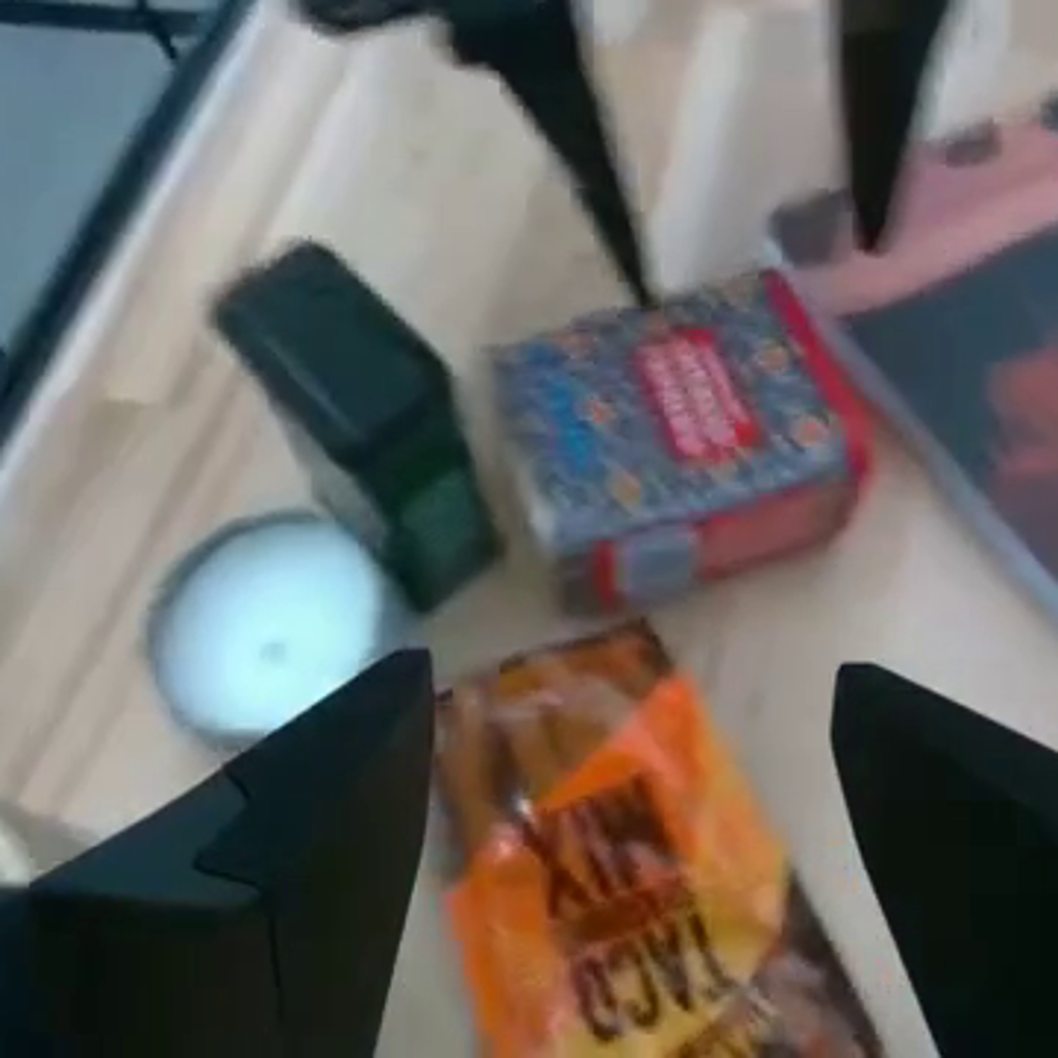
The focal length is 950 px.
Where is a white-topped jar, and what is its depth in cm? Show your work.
Pixel: (268, 636)
Opposite edges: (157, 689), (368, 550)
Size in the image = sqrt((368 - 157)^2 + (689 - 550)^2) = 253 px
True size: about 5.8 cm
Distance = focal length * true size / size in the image = 950 * 5.8 / 253 = 21.8 cm
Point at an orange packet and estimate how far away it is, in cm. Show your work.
Pixel: (606, 853)
Opposite edges: (447, 905), (777, 835)
Size in the image = sqrt((777 - 447)^2 + (905 - 835)^2) = 337 px
True size: about 7.6 cm
Distance = focal length * true size / size in the image = 950 * 7.6 / 337 = 21.4 cm
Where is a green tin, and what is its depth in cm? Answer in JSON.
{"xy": [354, 412], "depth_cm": 19.1}
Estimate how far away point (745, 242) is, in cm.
30.6
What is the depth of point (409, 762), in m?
0.091
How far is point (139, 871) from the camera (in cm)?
5.9
